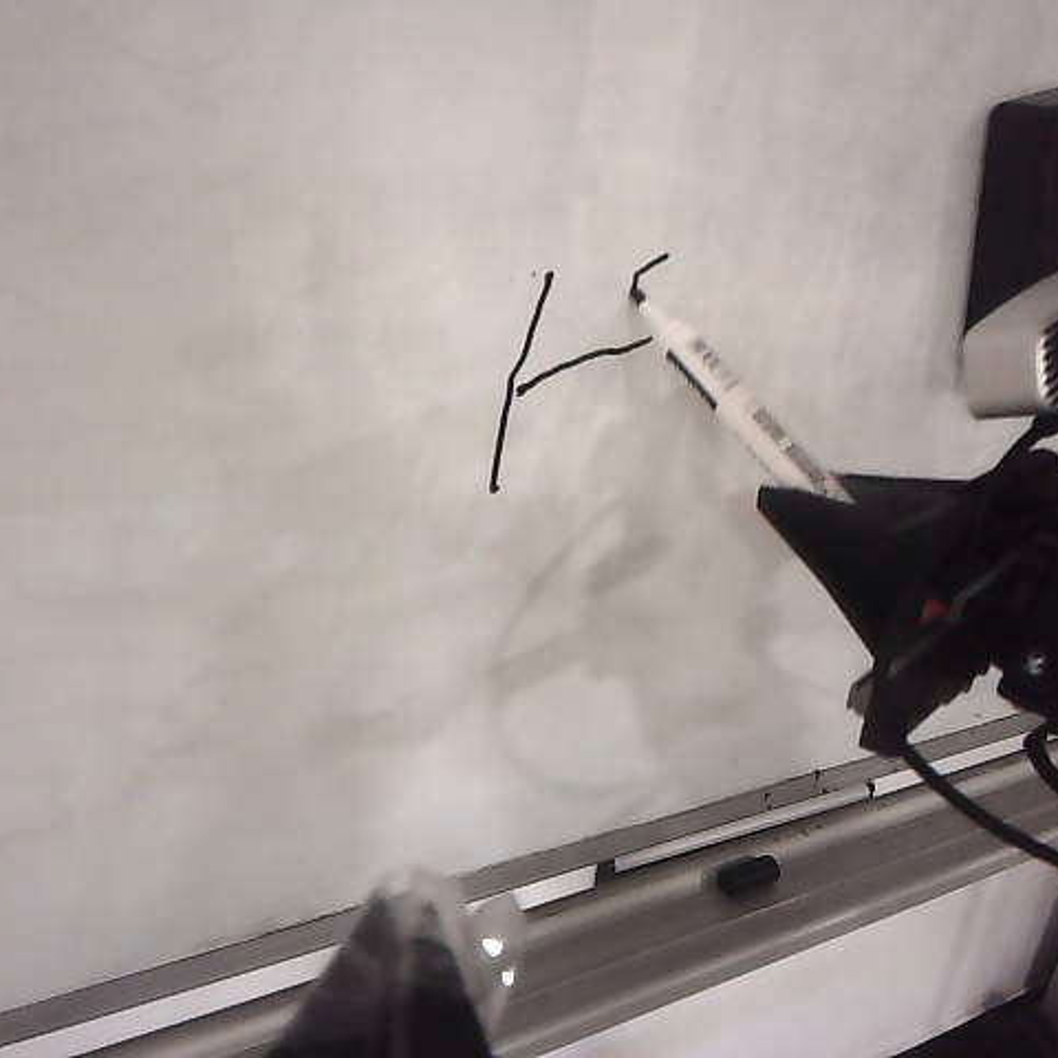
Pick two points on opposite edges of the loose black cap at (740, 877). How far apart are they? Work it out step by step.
Physical size ≈ 3.8 cm
Endpoints: (716, 887), (776, 864)
Apparent size = √((776 − 716)² + (887 − 864)²) = 64 px
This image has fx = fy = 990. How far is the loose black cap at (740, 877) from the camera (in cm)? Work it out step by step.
Distance from the camera = focal length × physical size ÷ apparent size = 990 × 3.8 ÷ 64 = 58.8 cm
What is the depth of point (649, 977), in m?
0.485
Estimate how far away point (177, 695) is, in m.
0.373
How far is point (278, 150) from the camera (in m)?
0.307
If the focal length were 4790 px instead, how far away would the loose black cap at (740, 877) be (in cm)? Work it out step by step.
Distance from the camera = focal length × physical size ÷ apparent size = 4790 × 3.8 ÷ 64 = 284.4 cm
